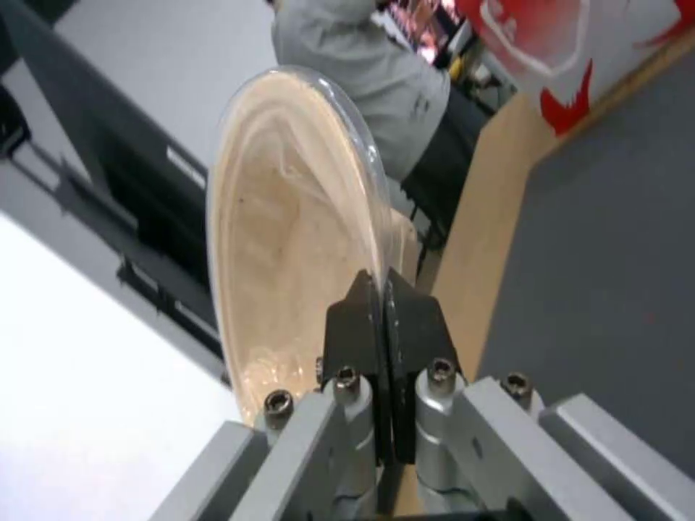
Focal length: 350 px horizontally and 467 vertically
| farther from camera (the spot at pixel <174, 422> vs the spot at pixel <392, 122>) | The spot at pixel <392, 122>. |
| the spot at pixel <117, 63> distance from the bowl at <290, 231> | 3.43 meters. |
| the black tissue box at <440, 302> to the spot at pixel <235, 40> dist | Black tissue box not found. |
